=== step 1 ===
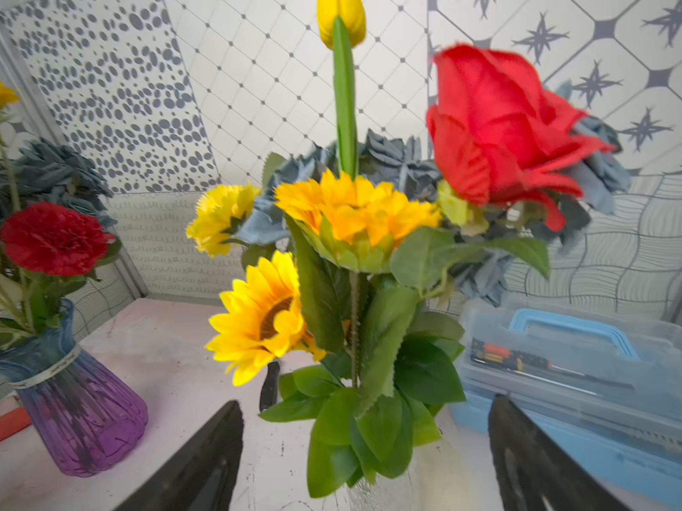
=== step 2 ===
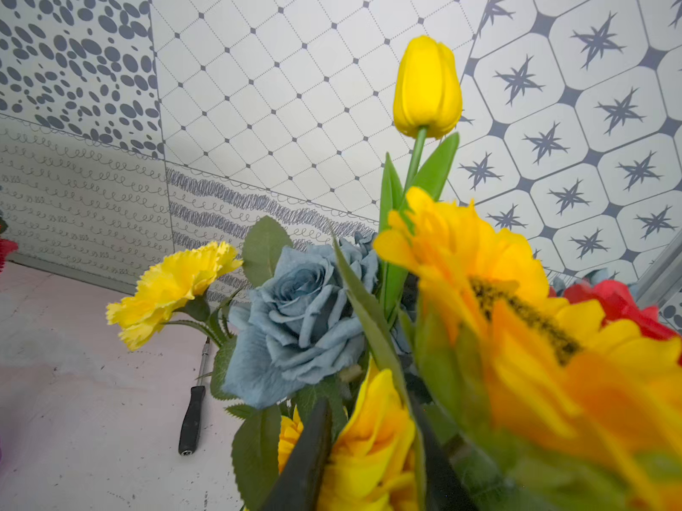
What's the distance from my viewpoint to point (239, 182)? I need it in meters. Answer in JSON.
{"answer_m": 0.475}

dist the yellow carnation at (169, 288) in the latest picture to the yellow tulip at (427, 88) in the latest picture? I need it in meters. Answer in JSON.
{"answer_m": 0.161}

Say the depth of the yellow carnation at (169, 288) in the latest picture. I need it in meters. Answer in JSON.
{"answer_m": 0.154}

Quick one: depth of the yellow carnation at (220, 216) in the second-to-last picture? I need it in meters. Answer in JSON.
{"answer_m": 0.246}

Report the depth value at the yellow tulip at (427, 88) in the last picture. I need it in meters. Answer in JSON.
{"answer_m": 0.138}

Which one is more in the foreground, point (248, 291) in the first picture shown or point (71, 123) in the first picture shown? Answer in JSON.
{"answer": "point (248, 291) in the first picture shown"}

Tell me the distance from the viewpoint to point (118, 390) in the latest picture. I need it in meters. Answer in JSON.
{"answer_m": 0.448}

